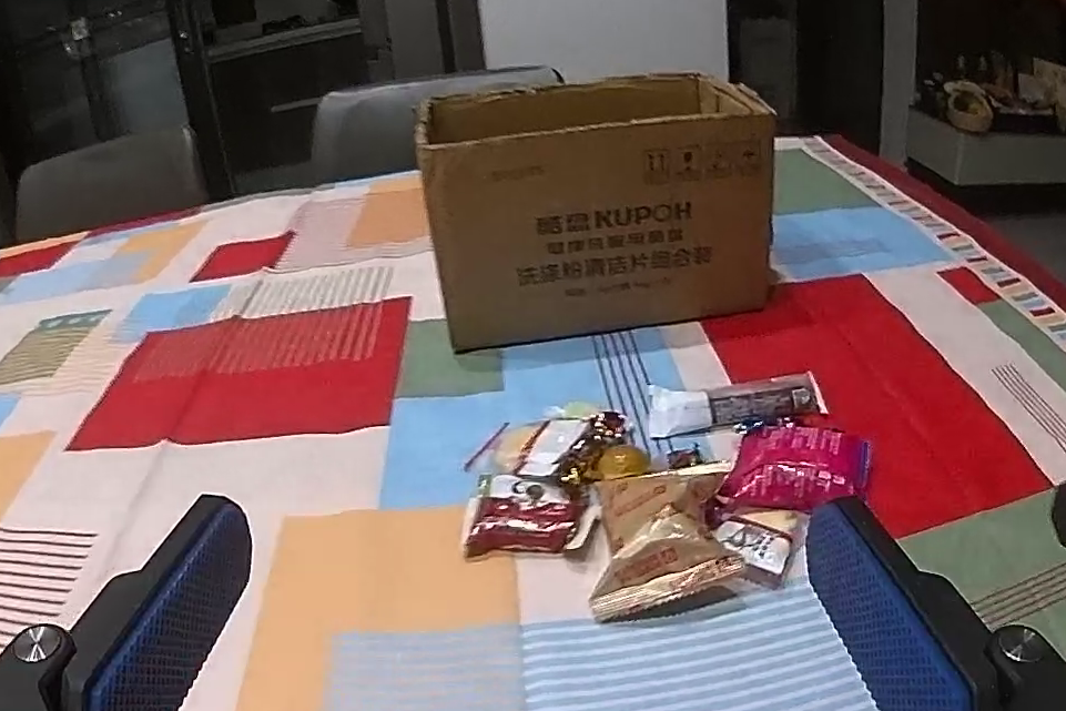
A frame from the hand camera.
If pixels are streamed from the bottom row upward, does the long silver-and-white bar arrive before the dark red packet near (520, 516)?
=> no
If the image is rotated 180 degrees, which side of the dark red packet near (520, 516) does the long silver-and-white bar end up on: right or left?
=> left
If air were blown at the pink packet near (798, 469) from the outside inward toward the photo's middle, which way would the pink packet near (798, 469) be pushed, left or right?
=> left
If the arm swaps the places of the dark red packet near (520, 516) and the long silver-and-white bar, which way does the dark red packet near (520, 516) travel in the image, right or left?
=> right
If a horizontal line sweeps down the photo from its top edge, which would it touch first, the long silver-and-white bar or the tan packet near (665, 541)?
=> the long silver-and-white bar
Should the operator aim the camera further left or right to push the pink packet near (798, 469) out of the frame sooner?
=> left
